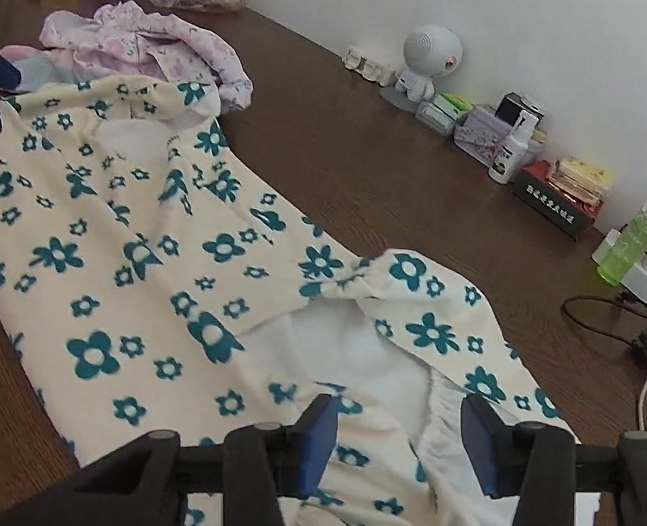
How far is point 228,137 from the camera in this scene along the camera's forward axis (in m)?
0.442

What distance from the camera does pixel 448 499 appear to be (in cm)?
20.4

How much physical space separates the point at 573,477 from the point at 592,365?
344 millimetres

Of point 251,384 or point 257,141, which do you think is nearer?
point 251,384

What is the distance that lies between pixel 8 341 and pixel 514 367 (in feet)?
1.009

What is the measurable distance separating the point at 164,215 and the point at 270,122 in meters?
0.225

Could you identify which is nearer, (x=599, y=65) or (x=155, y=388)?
(x=155, y=388)

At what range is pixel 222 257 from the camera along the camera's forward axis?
309 millimetres

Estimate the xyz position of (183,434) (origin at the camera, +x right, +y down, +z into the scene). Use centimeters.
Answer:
(-6.5, 7.6, 20.4)

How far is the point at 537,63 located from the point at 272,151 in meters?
0.407

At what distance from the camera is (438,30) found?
61.8 centimetres

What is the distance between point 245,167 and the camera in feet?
1.279

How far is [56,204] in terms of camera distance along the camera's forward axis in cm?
27.9

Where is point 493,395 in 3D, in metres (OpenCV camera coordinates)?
(0.104, 0.082, 0.279)

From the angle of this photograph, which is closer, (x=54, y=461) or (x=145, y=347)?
(x=54, y=461)

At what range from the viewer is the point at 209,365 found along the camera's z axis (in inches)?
9.16

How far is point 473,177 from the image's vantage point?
56.3 cm

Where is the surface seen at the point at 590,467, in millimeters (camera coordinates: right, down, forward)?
(49, 39, 76)

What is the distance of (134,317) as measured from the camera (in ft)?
0.796

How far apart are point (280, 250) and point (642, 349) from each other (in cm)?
34.4

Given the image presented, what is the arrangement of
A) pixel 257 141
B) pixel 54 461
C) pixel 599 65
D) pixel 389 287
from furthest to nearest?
pixel 599 65 → pixel 257 141 → pixel 389 287 → pixel 54 461

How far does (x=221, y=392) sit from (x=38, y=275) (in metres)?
0.122

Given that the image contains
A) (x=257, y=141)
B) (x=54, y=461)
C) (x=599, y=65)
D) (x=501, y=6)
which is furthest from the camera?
(x=501, y=6)
